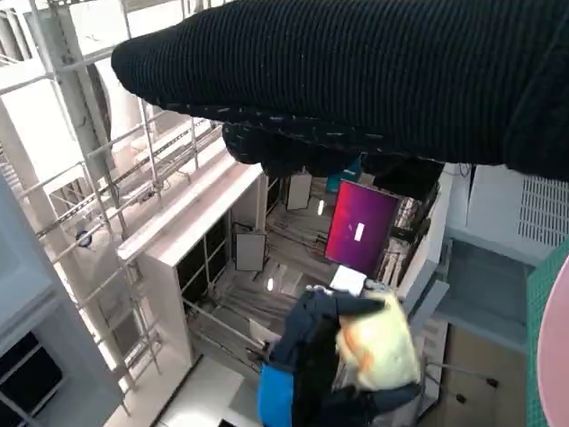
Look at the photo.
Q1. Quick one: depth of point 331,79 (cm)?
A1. Its depth is about 7.7 cm.

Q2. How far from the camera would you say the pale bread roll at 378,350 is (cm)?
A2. The camera is 24.8 cm from the pale bread roll at 378,350.

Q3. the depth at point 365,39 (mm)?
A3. 74 mm.

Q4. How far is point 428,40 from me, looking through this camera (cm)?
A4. That's 6.9 cm.

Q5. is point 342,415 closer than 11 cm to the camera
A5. No

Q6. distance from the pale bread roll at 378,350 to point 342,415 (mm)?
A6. Estimated: 70 mm.

